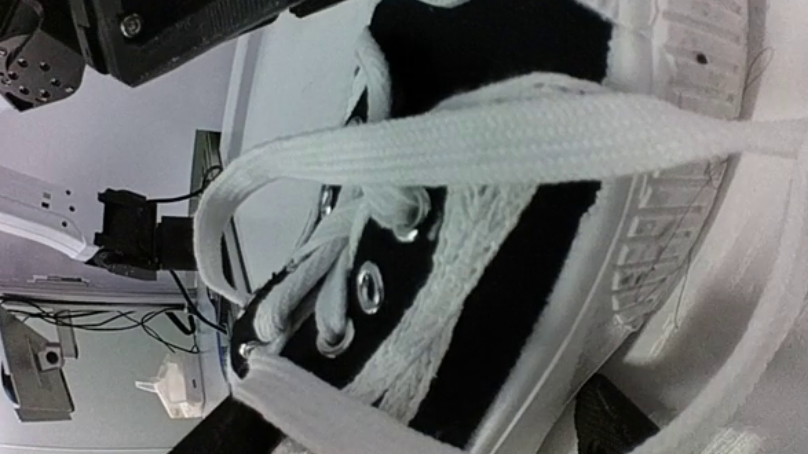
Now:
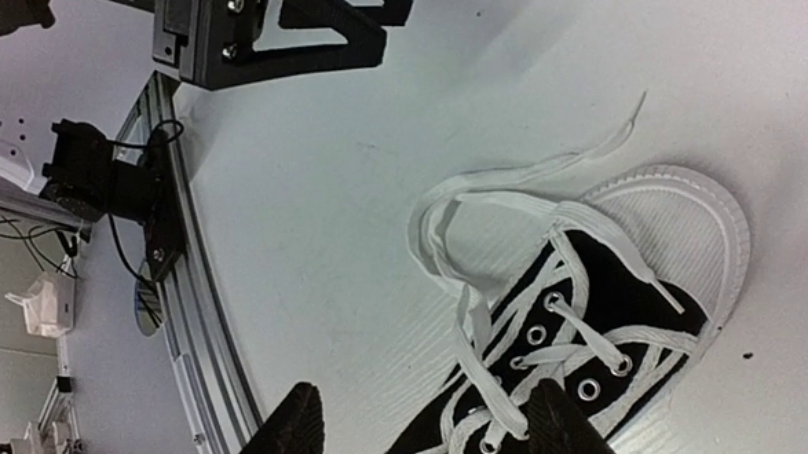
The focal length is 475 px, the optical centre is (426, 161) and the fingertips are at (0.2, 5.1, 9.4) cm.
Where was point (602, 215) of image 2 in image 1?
out of view
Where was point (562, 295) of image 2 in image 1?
[360, 118]
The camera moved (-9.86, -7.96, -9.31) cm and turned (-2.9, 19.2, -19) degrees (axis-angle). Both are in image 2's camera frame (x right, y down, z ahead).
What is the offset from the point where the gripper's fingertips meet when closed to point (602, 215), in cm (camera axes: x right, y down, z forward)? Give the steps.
Match in image 1: out of view, so can't triangulate
Estimated depth ≈ 19.0 cm
Right of the camera ≈ 7.4 cm
Down from the camera ≈ 2.2 cm
Offset = (right, down, depth) - fingertips = (7.4, 2.2, 19.0) - (0.2, 5.1, 9.4) = (7.2, -2.9, 9.6) cm
Between the fingers? no
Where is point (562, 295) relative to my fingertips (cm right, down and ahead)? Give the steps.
Match in image 1: (360, 118)
Lens distortion: small
With the camera's turn undone = (360, 118) rotated by (2.9, -19.2, 19) degrees = (210, 38)
Shift in x = 210 - 562 = -352 px
Pixels from centre = 210 - 426 = -216 px
Depth = (focal length × move right - pixels from centre × move ahead) / shift = (475 × (-9.86) - (-216) × (-9.31)) / (-352) = (-4683.5 - 2010.96) / (-352) = -6694.46 / (-352) = 19.0 cm
Right of the camera ≈ 5.7 cm
Down from the camera ≈ 5.6 cm
Offset = (right, down, depth) - fingertips = (5.7, 5.6, 19.0) - (0.2, 5.1, 9.4) = (5.5, 0.5, 9.6) cm
Between the fingers? no
